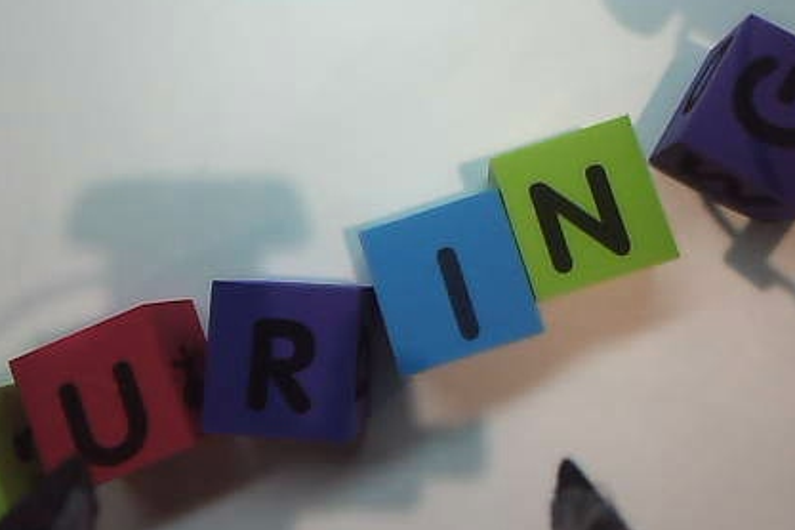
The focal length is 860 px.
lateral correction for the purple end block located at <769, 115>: right
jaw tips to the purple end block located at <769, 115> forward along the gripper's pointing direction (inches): 7
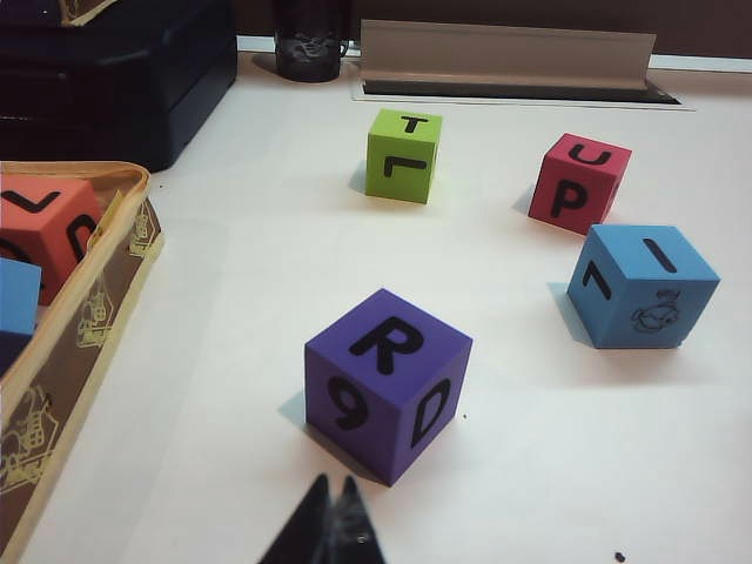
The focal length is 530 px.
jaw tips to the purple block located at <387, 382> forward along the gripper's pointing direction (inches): 4
